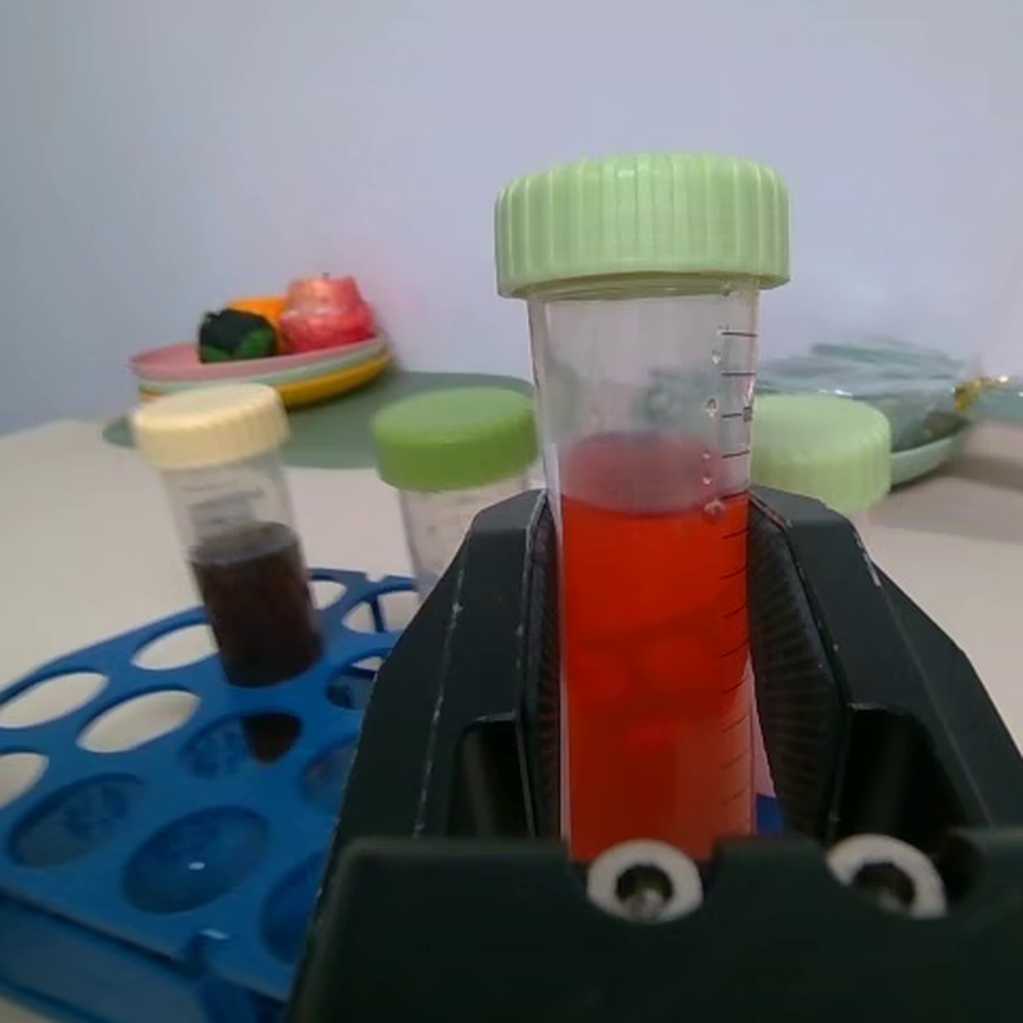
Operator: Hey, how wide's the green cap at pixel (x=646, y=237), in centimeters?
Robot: 1.1 cm
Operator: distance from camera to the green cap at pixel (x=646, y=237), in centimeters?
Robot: 7.7 cm
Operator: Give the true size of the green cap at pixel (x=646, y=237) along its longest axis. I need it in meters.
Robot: 0.030 m
